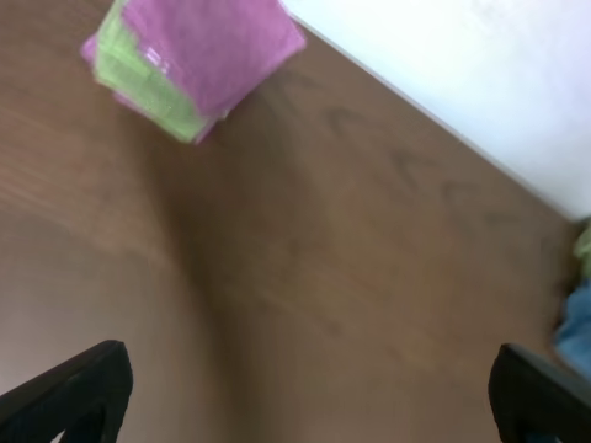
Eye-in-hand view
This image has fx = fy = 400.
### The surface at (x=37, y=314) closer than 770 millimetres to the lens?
Yes

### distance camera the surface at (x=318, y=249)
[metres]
0.456 metres

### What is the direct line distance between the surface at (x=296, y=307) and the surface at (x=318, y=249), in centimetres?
7.1 centimetres

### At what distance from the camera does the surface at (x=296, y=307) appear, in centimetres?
42.7 centimetres

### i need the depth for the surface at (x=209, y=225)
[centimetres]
40.0 centimetres

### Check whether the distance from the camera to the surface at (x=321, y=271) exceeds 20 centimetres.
Yes

